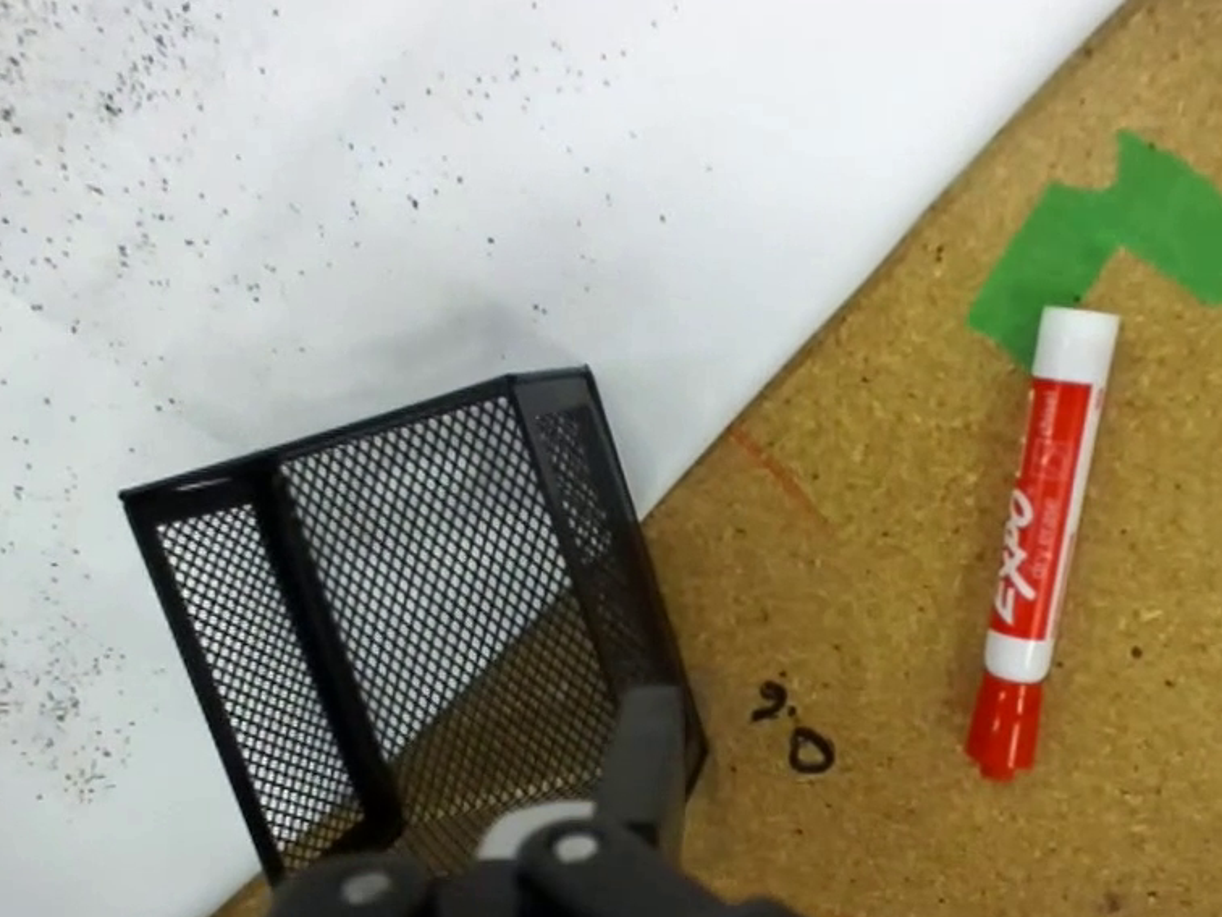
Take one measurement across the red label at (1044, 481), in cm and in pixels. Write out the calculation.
Real span ≈ 6.2 cm
Edges: (1016, 635), (1063, 383)
Apparent span = √((1063 - 1016)² + (635 - 383)²) = 256 px
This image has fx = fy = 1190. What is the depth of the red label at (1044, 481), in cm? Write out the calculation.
Distance = focal length × real span / apparent span = 1190 × 6.2 / 256 = 28.8 cm
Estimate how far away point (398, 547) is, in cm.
32.2
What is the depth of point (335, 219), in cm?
30.3
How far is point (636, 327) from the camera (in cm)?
30.1
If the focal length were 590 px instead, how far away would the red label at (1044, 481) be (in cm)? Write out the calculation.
Distance = focal length × real span / apparent span = 590 × 6.2 / 256 = 14.3 cm
